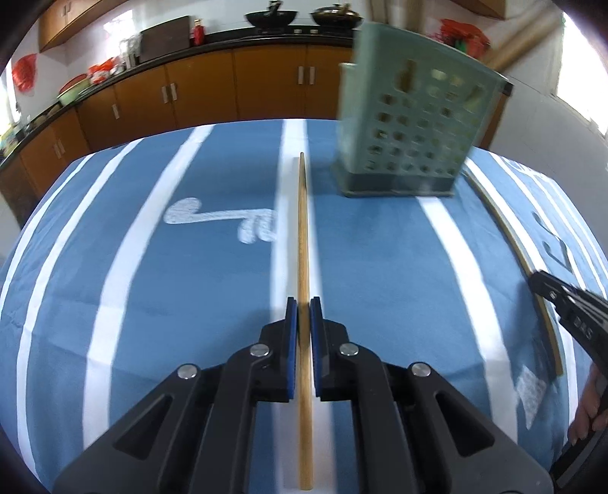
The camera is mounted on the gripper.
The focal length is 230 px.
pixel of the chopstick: <303, 243>
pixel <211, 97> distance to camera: 0.996 m
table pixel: <114, 285>
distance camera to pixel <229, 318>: 0.124 m
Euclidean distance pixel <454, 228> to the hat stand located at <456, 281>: no hat stand visible
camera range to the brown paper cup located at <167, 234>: not in the image
